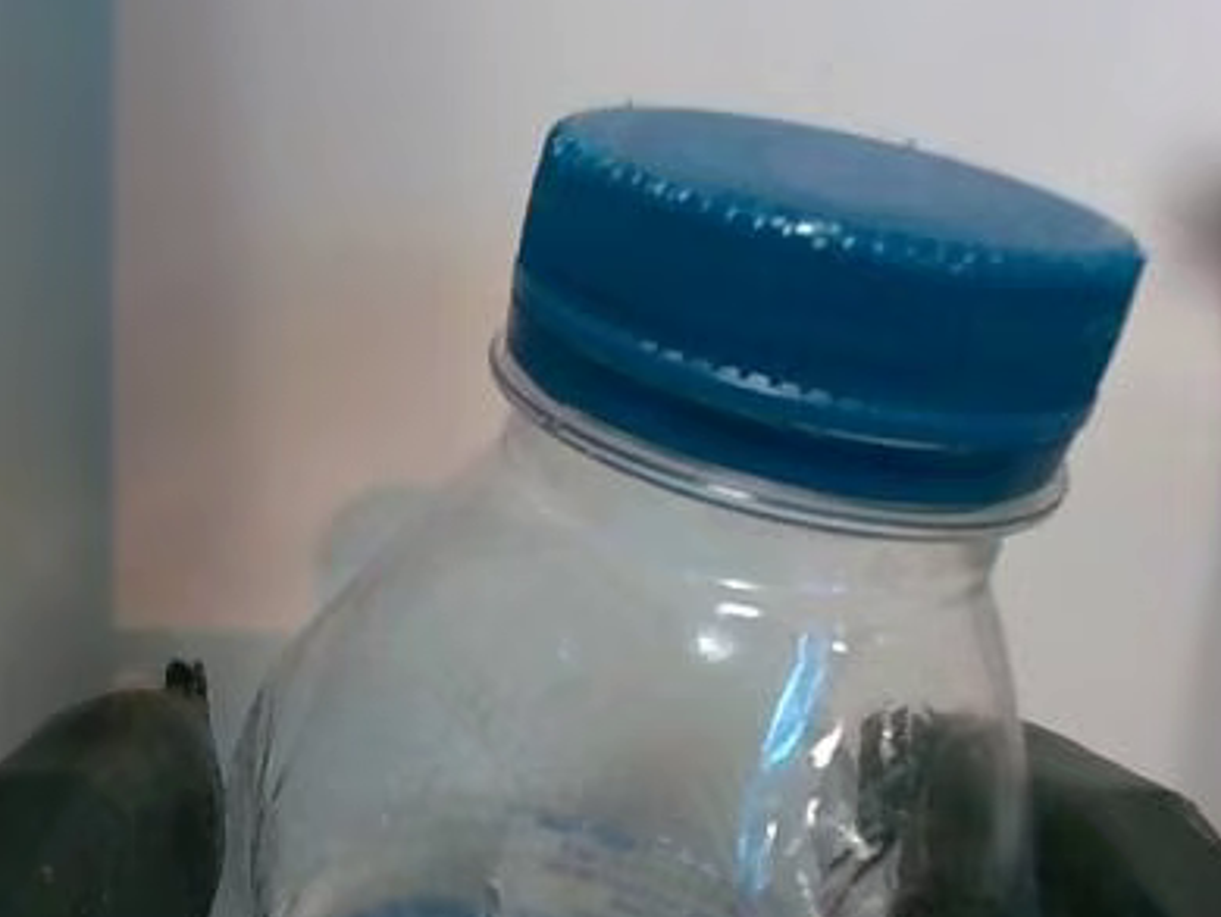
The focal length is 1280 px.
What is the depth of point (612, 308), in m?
0.063
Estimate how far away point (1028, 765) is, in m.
0.077
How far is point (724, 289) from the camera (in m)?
0.061
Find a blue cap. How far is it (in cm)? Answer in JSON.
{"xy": [809, 286], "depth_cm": 6.0}
